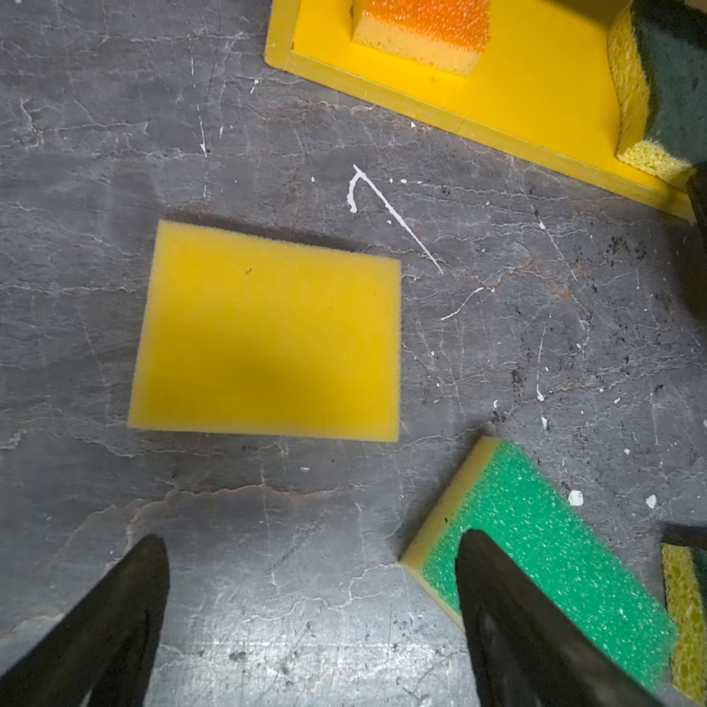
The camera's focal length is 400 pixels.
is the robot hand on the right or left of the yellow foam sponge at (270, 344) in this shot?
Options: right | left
right
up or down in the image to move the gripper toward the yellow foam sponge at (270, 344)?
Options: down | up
up
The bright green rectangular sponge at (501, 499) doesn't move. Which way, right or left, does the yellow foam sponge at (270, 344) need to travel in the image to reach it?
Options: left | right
right
